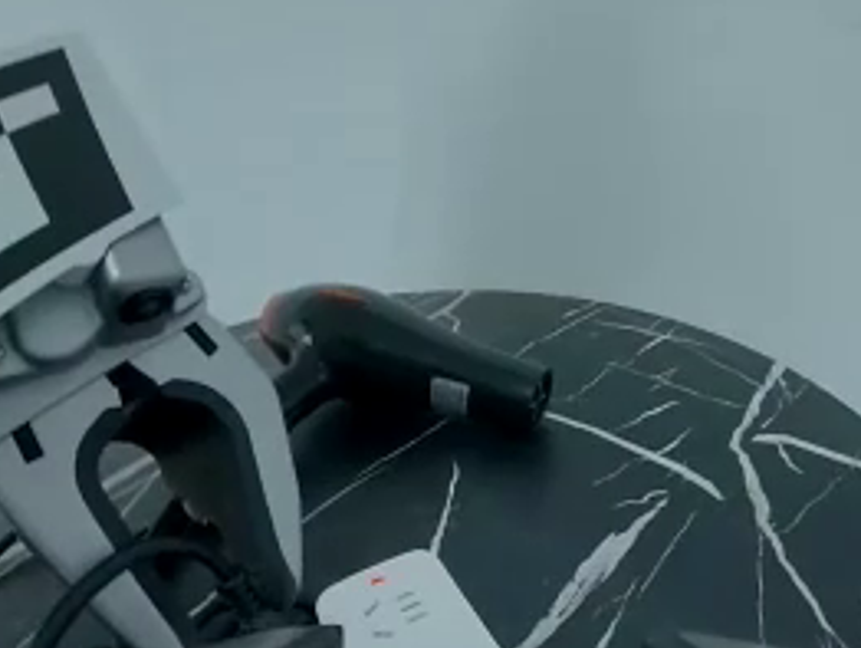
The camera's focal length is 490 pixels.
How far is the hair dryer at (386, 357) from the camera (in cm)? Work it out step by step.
Actual size ≈ 17.1 cm
Endpoints: (280, 356), (523, 359)
Size in pixels = √((523 − 280)² + (359 − 356)²) = 243 px
Distance = focal length × actual size / size in pixels = 490 × 17.1 / 243 = 34.5 cm
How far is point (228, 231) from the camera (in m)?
0.88
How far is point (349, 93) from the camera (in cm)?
63.7
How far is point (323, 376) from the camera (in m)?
0.33
